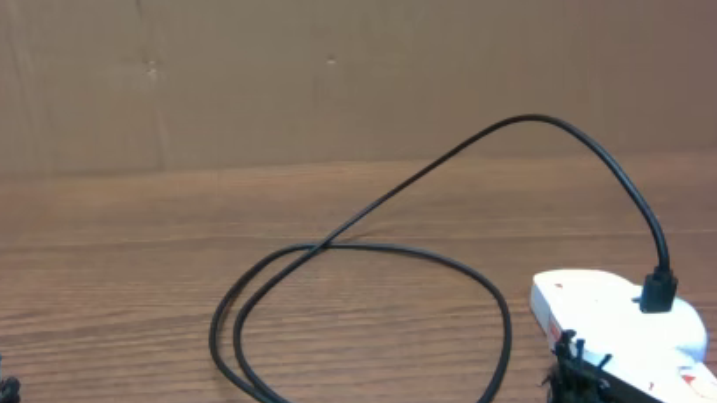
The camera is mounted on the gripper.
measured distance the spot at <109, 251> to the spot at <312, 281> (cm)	18.6
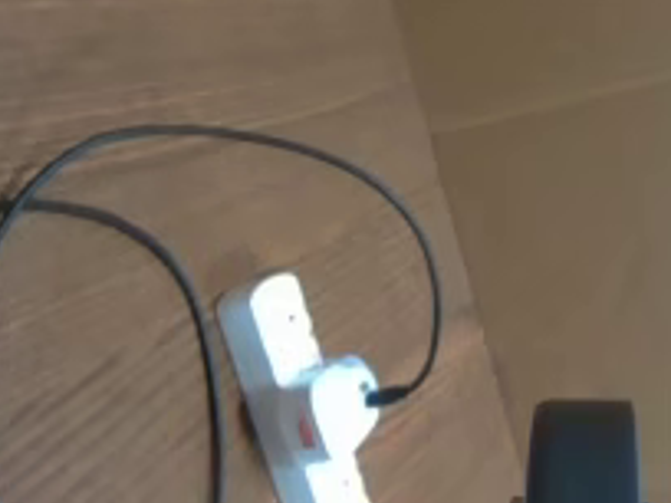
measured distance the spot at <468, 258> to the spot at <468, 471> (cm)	20.3
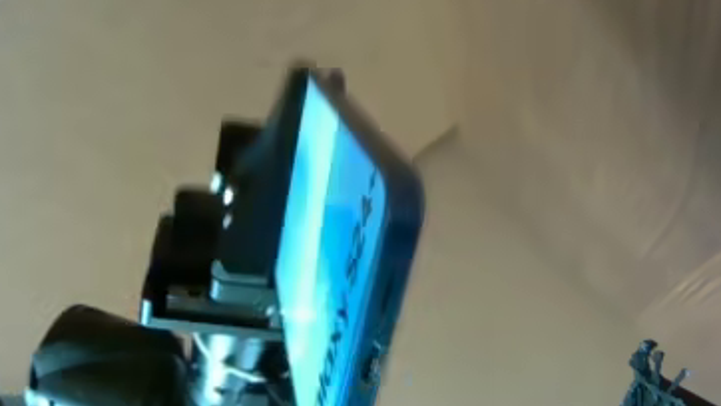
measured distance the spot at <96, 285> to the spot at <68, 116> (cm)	30.4
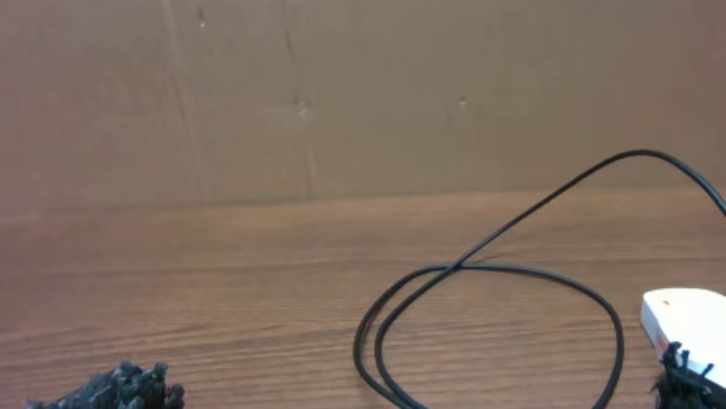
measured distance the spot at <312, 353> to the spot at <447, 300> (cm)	12.2
